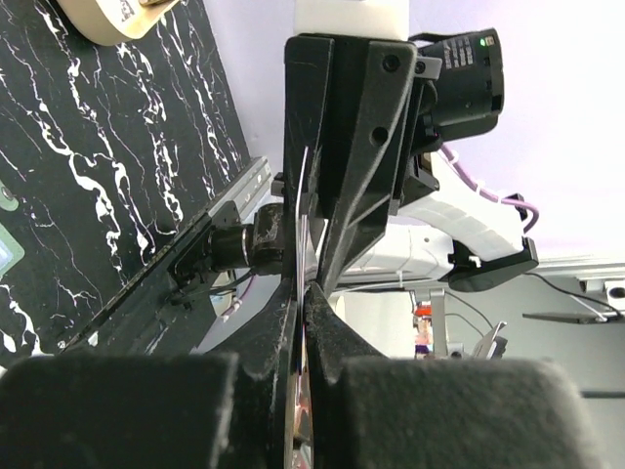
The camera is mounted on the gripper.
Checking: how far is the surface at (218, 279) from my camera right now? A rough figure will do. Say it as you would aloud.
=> Fifty-five centimetres
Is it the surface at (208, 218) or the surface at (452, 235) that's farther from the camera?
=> The surface at (208, 218)
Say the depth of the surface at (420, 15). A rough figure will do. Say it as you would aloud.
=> Fifty-eight centimetres
